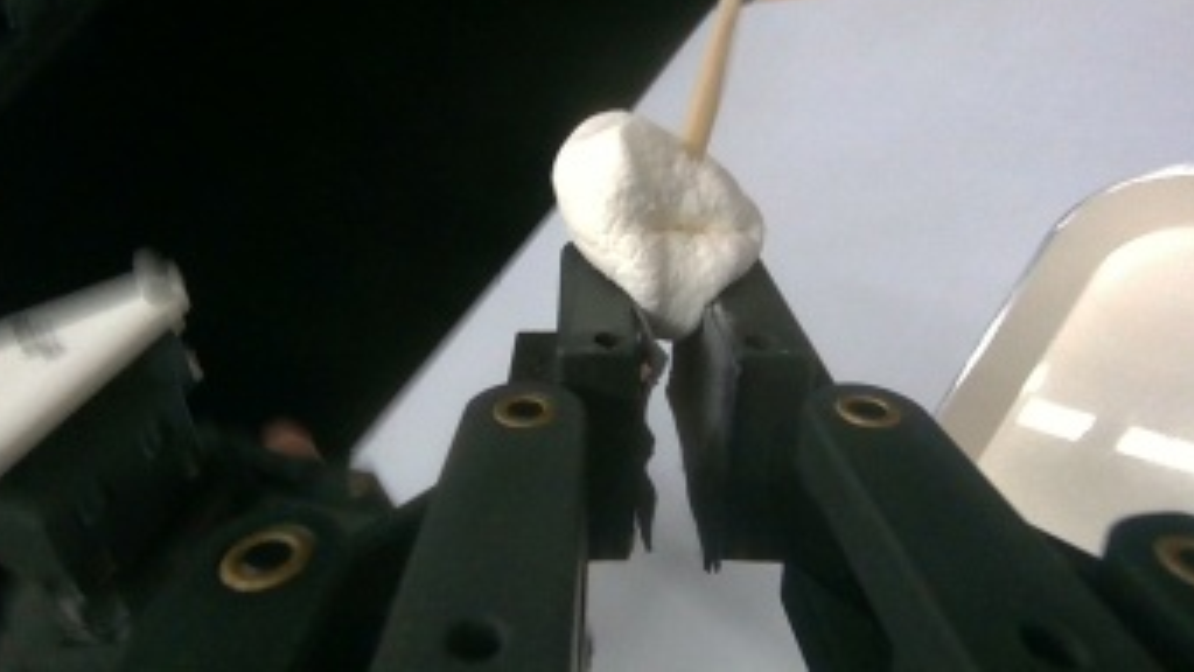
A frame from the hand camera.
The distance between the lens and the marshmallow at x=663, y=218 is 9.5 cm.
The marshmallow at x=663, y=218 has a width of 2.8 cm.
